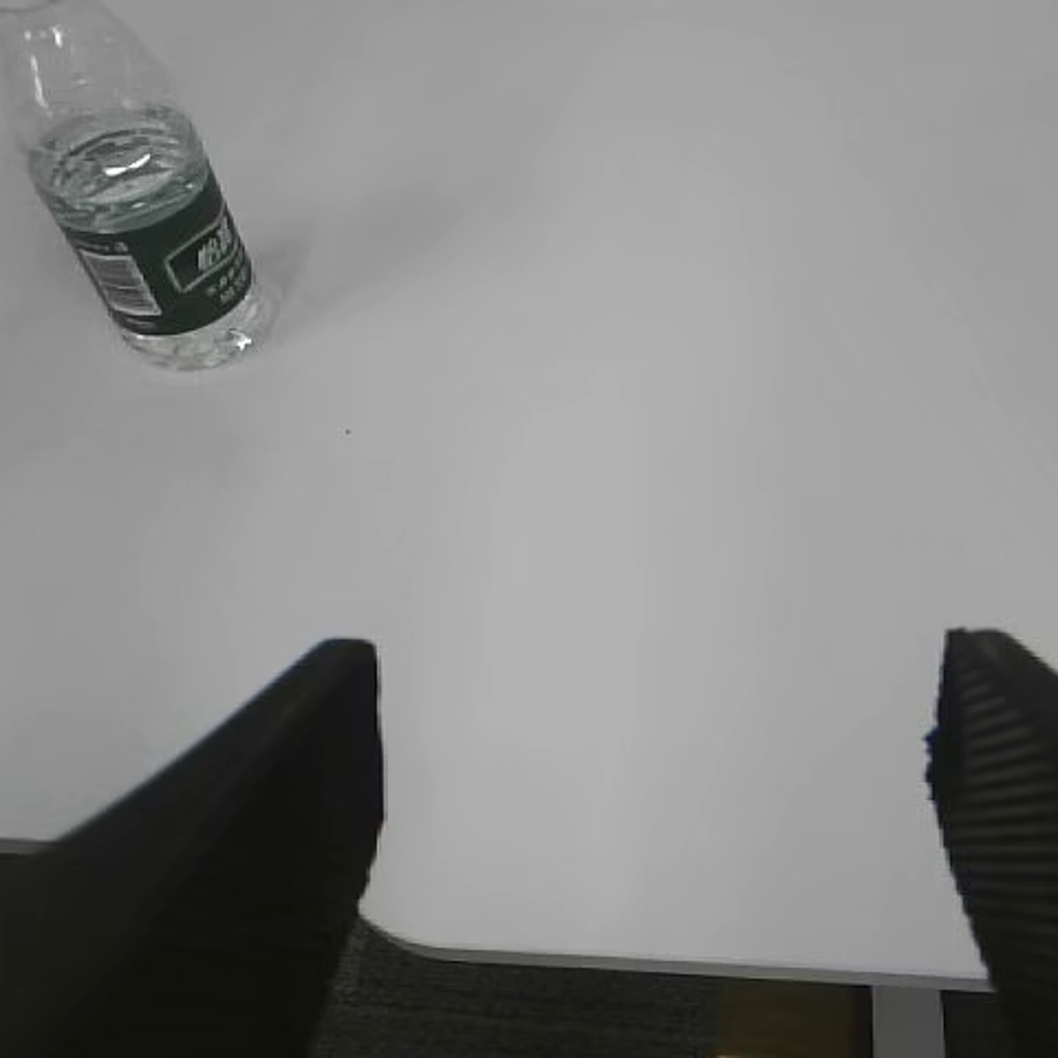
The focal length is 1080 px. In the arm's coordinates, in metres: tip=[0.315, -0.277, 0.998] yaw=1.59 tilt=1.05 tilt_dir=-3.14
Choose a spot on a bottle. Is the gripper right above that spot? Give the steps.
Bottle: at (120, 166)
Going straight down, the gripper lands at: (625, 1055)
Gap right in the image ≈ -0.179 m
Gap up in the image ≈ 0.264 m
Image right, in the arm's axes = (cos(yaw), sin(yaw)) = (cos(1.59), sin(1.59)) = (-0.019, 1.000)
Image up, in the arm's axes = (-sin(yaw), cos(yaw)) = (-1.000, -0.019)
Move = gap right × image right + gap up × image up = -0.179 × (-0.019, 1.000) + 0.264 × (-1.000, -0.019) = (-0.261, -0.184) m
Goal = tip + move = (0.315, -0.277) + (-0.261, -0.184) = (0.054, -0.461) m
Length of the move = √((-0.261)² + (-0.184)²) = 0.319 m
Lined up (within 0.02 m)? 0.319 ≥ 0.02, so no
